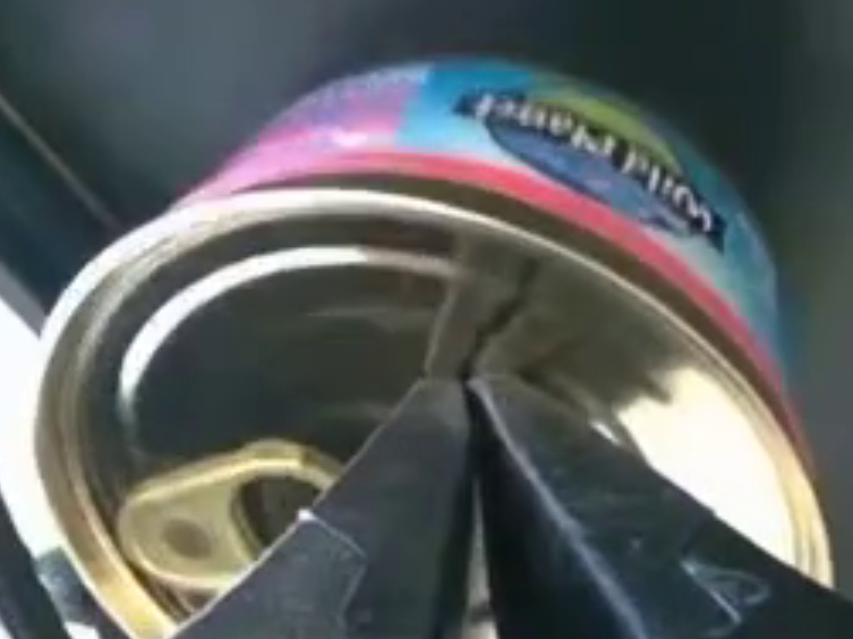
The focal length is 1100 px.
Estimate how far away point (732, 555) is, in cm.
6.9
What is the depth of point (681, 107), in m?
0.138
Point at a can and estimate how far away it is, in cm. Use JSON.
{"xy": [460, 222], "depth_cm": 10.6}
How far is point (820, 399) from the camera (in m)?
0.153
